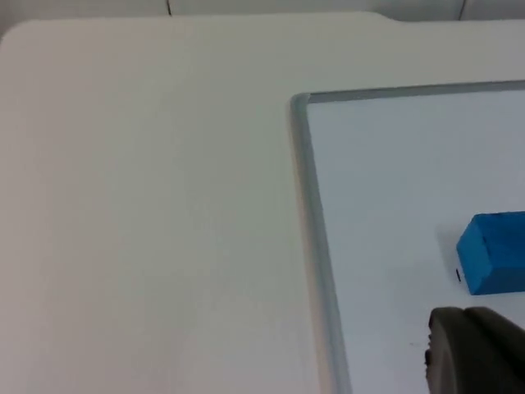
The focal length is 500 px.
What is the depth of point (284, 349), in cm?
38.9
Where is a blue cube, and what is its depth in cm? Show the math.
Location: (494, 263)
Edge pixels: (490, 213), (490, 293)
Size in pixels = 293 - 213 = 80 px
True size ~ 6.5 cm
Distance from the camera = focal length * true size / size in pixels = 500 * 6.5 / 80 = 40.6 cm
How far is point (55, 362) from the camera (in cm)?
38.0
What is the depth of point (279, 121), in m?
0.535
